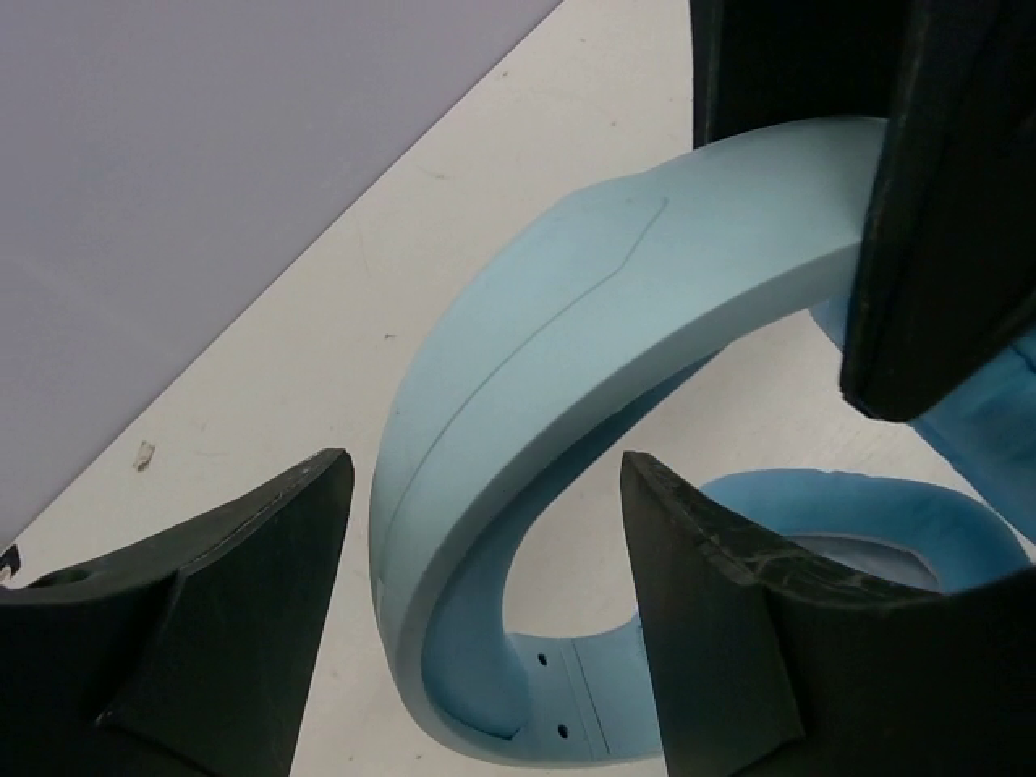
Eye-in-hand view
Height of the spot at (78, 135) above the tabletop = 19.9 cm
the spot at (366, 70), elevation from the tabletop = 8.4 cm
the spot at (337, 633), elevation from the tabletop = 0.0 cm
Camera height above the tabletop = 37.7 cm
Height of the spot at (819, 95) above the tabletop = 28.9 cm
